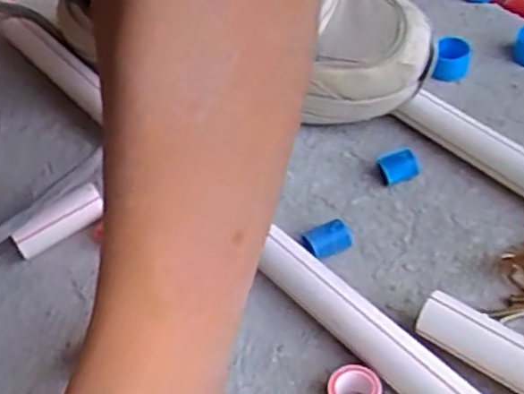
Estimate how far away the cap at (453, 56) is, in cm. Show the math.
Endpoints: (451, 36), (451, 81)
Actual size ≈ 3.3 cm
Apparent size = 81 - 36 = 45 px
Focal length ≈ 700 px
Distance = focal length * actual size / apparent size = 700 * 3.3 / 45 = 51.3 cm
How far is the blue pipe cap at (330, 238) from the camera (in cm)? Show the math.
Endpoints: (304, 247), (349, 228)
Actual size ≈ 2.9 cm
Apparent size = sqrt((349 - 304)^2 + (247 - 228)^2) = 49 px
Distance = focal length * actual size / apparent size = 700 * 2.9 / 49 = 41.4 cm
